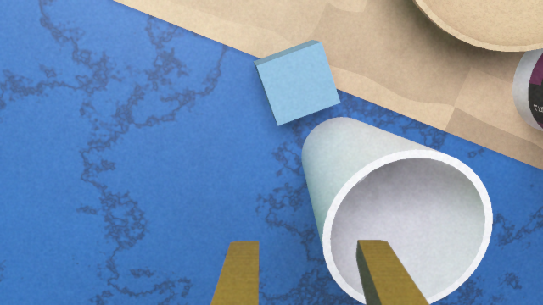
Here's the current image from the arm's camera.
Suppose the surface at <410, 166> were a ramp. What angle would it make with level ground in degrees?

around 85 deg

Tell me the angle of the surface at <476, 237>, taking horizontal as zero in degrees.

around 85 deg

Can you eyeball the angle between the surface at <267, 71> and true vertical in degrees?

around 90 deg

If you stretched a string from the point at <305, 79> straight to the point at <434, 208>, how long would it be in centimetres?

around 9.1 centimeters

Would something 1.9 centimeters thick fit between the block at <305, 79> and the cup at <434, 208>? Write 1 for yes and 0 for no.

0

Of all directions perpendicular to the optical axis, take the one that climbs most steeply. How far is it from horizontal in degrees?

around 17 deg

